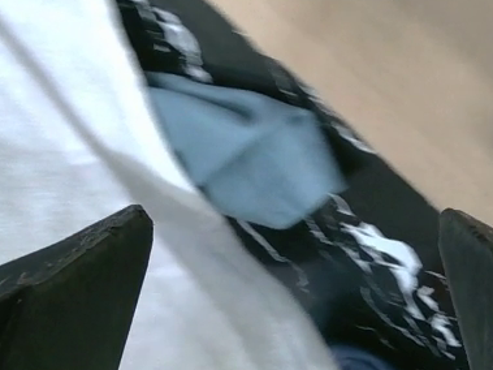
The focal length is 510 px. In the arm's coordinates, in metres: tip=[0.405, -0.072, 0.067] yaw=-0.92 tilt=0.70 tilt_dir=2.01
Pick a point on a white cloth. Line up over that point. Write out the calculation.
White cloth: pixel (20, 133)
Where the gripper would land: (404, 119)
Offset right in the picture ≈ -0.182 m
Offset up in the picture ≈ -0.059 m
Picture right, in the arm's axes = (cos(yaw), sin(yaw)) = (cos(-0.92), sin(-0.92)) = (0.606, -0.796)
Picture up, in the arm's axes = (-sin(yaw), cos(yaw)) = (0.796, 0.606)
Move = offset right × picture right + offset up × picture up = -0.182 × (0.606, -0.796) + (-0.059) × (0.796, 0.606) = (-0.157, 0.109) m
New position = tip + move = (0.405, -0.072) + (-0.157, 0.109) = (0.248, 0.037) m
Length of the move = √((-0.157)² + 0.109²) = 0.191 m
Lined up to begin with (within 0.02 m)? 0.191 ≥ 0.02, so no
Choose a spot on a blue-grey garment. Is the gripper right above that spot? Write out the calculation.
Blue-grey garment: pixel (256, 154)
Where the gripper would land: (404, 119)
Offset right in the picture ≈ -0.069 m
Offset up in the picture ≈ -0.051 m
Picture right, in the arm's axes = (cos(yaw), sin(yaw)) = (cos(-0.92), sin(-0.92)) = (0.606, -0.796)
Picture up, in the arm's axes = (-sin(yaw), cos(yaw)) = (0.796, 0.606)
Move = offset right × picture right + offset up × picture up = -0.069 × (0.606, -0.796) + (-0.051) × (0.796, 0.606) = (-0.082, 0.024) m
New position = tip + move = (0.405, -0.072) + (-0.082, 0.024) = (0.323, -0.048) m
Length of the move = √((-0.082)² + 0.024²) = 0.085 m
Lined up (within 0.02 m)? 0.085 ≥ 0.02, so no
